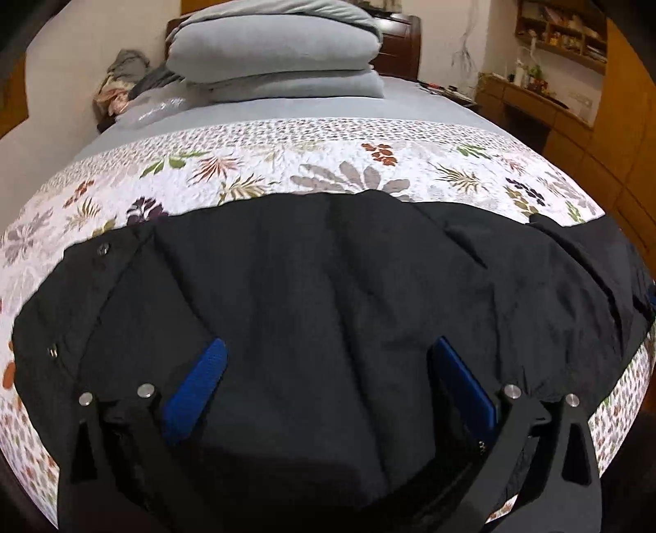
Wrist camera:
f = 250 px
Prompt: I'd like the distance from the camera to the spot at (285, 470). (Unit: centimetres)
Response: around 7.7 cm

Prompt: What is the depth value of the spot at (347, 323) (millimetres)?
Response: around 126 mm

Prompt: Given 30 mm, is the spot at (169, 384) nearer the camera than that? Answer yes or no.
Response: no

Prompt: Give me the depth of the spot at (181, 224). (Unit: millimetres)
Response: around 155 mm

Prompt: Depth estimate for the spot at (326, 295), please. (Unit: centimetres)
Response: around 13.5 cm

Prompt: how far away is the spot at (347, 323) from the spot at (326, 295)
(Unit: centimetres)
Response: around 1.9 cm

